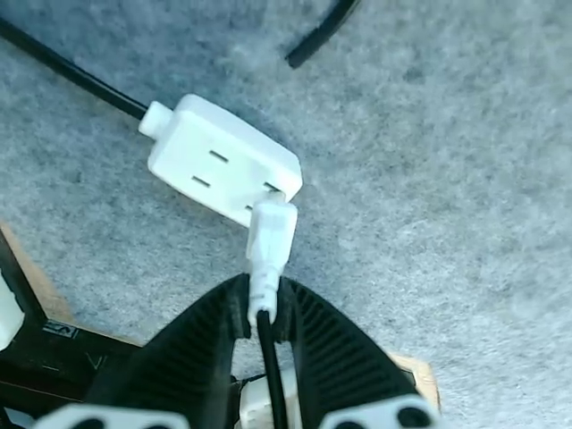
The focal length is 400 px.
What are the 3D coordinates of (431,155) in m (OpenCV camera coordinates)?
(0.060, -0.022, 0.166)

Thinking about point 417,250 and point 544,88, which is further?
point 417,250

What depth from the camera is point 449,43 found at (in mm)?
143

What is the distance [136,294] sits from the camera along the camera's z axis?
209 mm

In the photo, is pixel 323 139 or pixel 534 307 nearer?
pixel 323 139

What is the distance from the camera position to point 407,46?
144 mm

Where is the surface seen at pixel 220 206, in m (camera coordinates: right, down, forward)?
(-0.024, -0.002, 0.155)

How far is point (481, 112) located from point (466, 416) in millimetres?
204

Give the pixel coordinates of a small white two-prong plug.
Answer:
[270, 235]

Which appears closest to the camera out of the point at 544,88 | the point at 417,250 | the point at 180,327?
the point at 180,327

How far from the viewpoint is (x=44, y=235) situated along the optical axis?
19.0 cm

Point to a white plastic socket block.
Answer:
(223, 170)

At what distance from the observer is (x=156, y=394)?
3.22 inches

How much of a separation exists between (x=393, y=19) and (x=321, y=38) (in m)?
0.025

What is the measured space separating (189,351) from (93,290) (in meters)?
0.136

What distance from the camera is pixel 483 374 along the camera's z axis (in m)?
0.239

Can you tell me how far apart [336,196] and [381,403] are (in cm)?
10.7

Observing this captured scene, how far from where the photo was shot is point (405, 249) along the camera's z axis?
0.191 metres

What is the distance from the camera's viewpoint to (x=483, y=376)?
0.240m
